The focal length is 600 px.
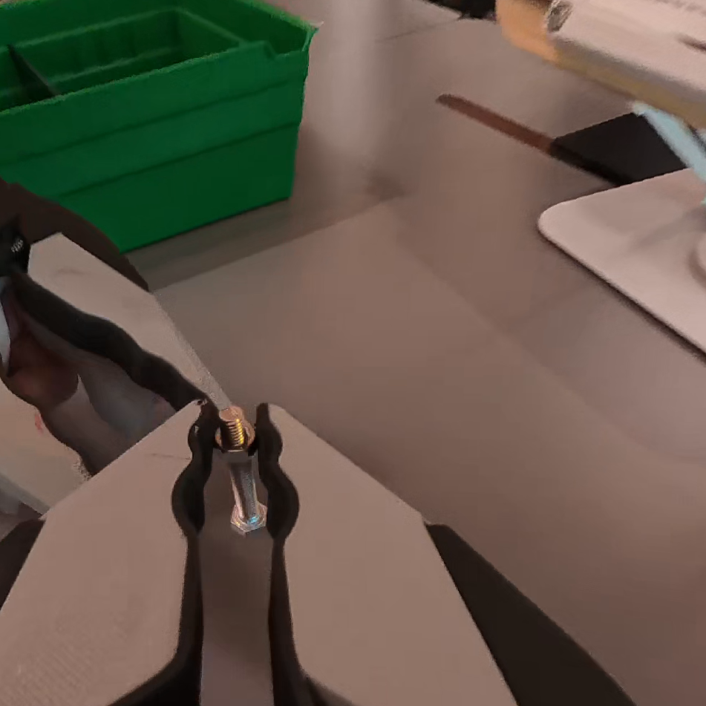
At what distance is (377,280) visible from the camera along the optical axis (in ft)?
1.269

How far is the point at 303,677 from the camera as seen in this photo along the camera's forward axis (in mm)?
65

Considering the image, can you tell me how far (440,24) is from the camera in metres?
0.759

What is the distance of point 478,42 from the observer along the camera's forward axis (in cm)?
71.2

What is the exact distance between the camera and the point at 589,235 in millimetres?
424

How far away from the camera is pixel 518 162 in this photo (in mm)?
509

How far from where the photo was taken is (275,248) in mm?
409

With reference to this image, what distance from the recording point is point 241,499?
14.8 centimetres
